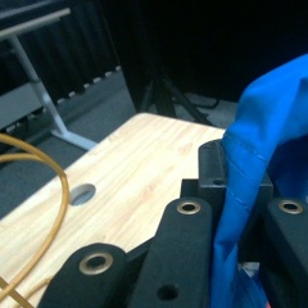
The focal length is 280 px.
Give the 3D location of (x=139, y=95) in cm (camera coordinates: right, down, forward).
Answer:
(-7.8, -33.6, 163.8)

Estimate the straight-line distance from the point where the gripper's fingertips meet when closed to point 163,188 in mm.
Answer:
348

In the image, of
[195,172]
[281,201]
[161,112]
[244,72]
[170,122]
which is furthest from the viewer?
[161,112]

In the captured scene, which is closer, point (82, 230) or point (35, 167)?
point (82, 230)

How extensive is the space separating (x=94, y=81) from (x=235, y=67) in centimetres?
136.8

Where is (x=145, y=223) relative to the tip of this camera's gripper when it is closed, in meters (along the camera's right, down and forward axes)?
(-0.038, 0.093, 0.297)

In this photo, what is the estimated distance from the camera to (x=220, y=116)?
66.82 inches

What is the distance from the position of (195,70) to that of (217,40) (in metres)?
0.270

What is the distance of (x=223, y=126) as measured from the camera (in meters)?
1.597

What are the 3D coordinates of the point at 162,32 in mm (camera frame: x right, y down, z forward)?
(56, -750, 1732)

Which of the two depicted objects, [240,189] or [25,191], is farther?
[25,191]

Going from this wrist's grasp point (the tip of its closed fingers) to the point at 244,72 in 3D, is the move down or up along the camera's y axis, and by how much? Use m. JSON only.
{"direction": "up", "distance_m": 0.477}

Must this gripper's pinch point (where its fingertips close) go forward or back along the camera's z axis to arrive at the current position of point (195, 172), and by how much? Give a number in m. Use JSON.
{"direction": "forward", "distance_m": 0.354}

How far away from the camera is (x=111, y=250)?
0.063m

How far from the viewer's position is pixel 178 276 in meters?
0.051

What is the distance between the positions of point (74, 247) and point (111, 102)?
6.199ft

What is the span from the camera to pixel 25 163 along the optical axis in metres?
1.807

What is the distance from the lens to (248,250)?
82 mm

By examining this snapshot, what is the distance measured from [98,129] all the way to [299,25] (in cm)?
133.8

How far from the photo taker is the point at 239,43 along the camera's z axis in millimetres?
1446

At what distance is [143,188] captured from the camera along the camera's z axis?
1.537ft

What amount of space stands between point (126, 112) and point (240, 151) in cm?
198.1

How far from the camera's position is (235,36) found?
1437mm

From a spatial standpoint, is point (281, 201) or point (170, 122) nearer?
point (281, 201)

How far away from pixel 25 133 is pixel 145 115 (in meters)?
1.663

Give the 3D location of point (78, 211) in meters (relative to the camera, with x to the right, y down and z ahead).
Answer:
(-0.116, 0.091, 0.465)

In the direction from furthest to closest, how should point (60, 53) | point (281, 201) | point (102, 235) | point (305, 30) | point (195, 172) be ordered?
point (60, 53) > point (305, 30) > point (195, 172) > point (102, 235) > point (281, 201)
